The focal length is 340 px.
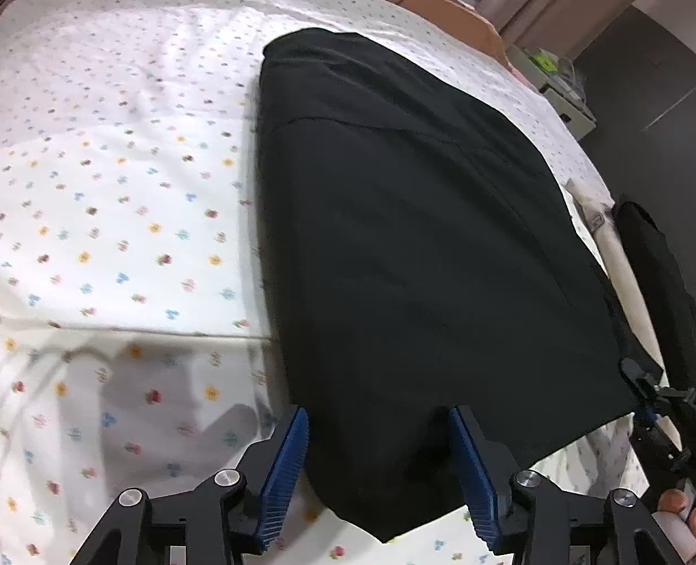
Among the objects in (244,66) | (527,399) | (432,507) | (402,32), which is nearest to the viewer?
(432,507)

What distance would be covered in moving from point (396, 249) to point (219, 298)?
10.3cm

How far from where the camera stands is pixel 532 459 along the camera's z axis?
14.5 cm

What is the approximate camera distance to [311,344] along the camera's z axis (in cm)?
14.8

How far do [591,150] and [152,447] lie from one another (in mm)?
1895

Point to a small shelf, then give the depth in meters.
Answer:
(569,111), 1.165 meters

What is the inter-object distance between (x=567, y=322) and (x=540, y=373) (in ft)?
0.199

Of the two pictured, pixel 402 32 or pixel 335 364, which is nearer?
pixel 335 364

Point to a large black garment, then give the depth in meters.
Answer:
(405, 248), 0.182 meters

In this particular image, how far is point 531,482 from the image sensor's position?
0.066m

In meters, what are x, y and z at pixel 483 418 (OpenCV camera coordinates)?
(0.065, 0.065, 0.147)

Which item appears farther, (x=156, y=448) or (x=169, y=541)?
(x=156, y=448)

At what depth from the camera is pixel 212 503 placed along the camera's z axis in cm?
6.3

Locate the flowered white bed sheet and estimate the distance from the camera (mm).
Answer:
(94,205), 180 mm

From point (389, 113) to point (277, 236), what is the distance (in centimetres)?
14.6

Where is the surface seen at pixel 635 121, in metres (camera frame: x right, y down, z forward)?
(1.302, -0.824, 1.045)

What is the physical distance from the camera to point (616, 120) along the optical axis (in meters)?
1.137

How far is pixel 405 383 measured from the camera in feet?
0.467

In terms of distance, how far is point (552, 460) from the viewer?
0.623ft

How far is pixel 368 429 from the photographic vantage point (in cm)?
12.8
